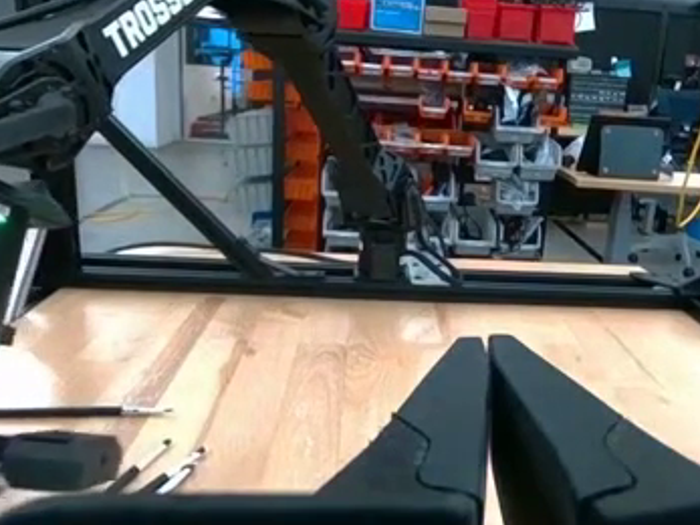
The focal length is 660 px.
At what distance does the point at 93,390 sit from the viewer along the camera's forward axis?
1.752 feet

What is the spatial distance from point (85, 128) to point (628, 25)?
15.477 feet

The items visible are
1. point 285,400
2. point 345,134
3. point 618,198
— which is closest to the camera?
point 285,400

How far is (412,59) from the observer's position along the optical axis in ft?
7.232

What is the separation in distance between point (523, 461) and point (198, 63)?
4.781m

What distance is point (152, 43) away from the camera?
1.314ft

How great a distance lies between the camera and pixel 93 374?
560mm

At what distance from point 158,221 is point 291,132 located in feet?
4.565

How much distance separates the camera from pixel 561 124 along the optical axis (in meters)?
2.248

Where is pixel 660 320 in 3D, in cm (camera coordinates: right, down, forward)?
(35.3, 6.6, 71.3)

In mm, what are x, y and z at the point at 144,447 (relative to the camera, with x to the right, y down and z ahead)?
(-138, 125, 461)

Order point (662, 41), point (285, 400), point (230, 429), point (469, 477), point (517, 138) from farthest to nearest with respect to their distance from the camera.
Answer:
1. point (662, 41)
2. point (517, 138)
3. point (285, 400)
4. point (230, 429)
5. point (469, 477)

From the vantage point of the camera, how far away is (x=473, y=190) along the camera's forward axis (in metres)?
2.257

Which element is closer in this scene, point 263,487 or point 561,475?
point 561,475

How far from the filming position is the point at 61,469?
308 mm

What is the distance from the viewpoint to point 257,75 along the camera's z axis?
2.660 meters

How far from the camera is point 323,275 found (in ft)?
2.538

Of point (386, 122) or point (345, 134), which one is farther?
point (386, 122)

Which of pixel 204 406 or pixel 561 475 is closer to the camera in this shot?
pixel 561 475

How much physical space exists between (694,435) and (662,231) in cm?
337.0

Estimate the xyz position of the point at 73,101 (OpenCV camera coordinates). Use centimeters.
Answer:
(-14.2, -8.3, 35.1)

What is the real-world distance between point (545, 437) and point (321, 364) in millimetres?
527

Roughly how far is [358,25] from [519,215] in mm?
848
